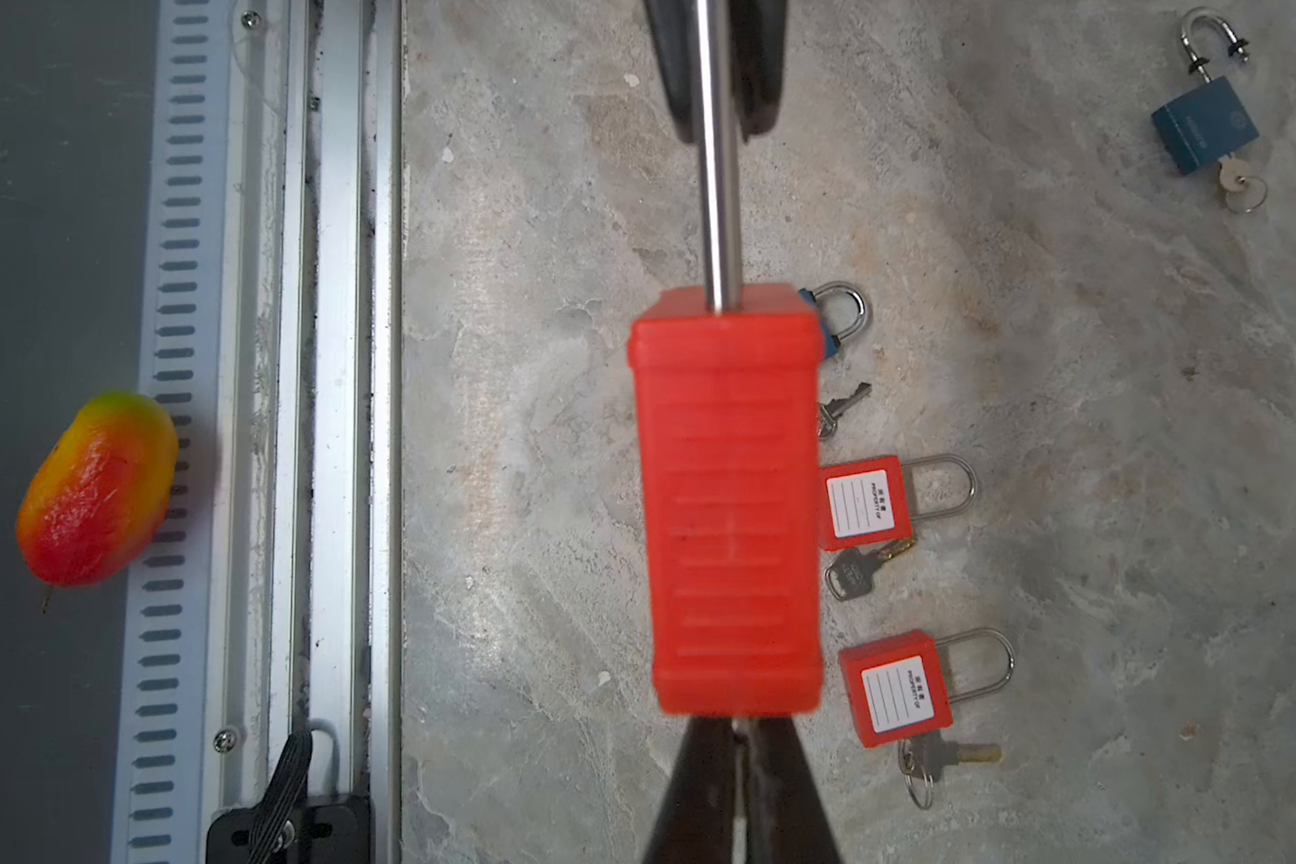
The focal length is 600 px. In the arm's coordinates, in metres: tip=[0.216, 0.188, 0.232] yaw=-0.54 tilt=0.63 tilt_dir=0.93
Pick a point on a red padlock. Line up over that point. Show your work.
Red padlock: pixel (864, 488)
Spot straight below the gripper: (689, 546)
Gap right in the picture ≈ 0.088 m
Gap up in the picture ≈ 0.027 m
Picture right, in the arm's axes = (cos(yaw), sin(yaw)) = (cos(-0.54), sin(-0.54)) = (0.858, -0.514)
Picture up, in the arm's axes = (-sin(yaw), cos(yaw)) = (0.514, 0.858)
Move = gap right × picture right + gap up × picture up = 0.088 × (0.858, -0.514) + 0.027 × (0.514, 0.858) = (0.089, -0.022) m
Goal = tip + move = (0.216, 0.188) + (0.089, -0.022) = (0.305, 0.166) m
Length of the move = √(0.089² + (-0.022)²) = 0.092 m
Already lined up (within 0.02 m)? 0.092 ≥ 0.02, so no
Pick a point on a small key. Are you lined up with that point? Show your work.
Small key: pixel (853, 569)
Spot straight below the gripper: (689, 546)
Gap right in the picture ≈ 0.086 m
Gap up in the picture ≈ -0.011 m
Picture right, in the arm's axes = (cos(yaw), sin(yaw)) = (cos(-0.54), sin(-0.54)) = (0.858, -0.514)
Picture up, in the arm's axes = (-sin(yaw), cos(yaw)) = (0.514, 0.858)
Move = gap right × picture right + gap up × picture up = 0.086 × (0.858, -0.514) + (-0.011) × (0.514, 0.858) = (0.068, -0.054) m
Goal = tip + move = (0.216, 0.188) + (0.068, -0.054) = (0.284, 0.134) m
Length of the move = √(0.068² + (-0.054)²) = 0.087 m
Lined up (within 0.02 m)? 0.087 ≥ 0.02, so no
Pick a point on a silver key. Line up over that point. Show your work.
Silver key: pixel (929, 755)
Spot straight below the gripper: (689, 546)
Gap right in the picture ≈ 0.123 m
Gap up in the picture ≈ -0.098 m
Picture right, in the arm's axes = (cos(yaw), sin(yaw)) = (cos(-0.54), sin(-0.54)) = (0.858, -0.514)
Picture up, in the arm's axes = (-sin(yaw), cos(yaw)) = (0.514, 0.858)
Move = gap right × picture right + gap up × picture up = 0.123 × (0.858, -0.514) + (-0.098) × (0.514, 0.858) = (0.055, -0.147) m
Goal = tip + move = (0.216, 0.188) + (0.055, -0.147) = (0.271, 0.041) m
Length of the move = √(0.055² + (-0.147)²) = 0.157 m
Already lined up (within 0.02 m)? 0.157 ≥ 0.02, so no
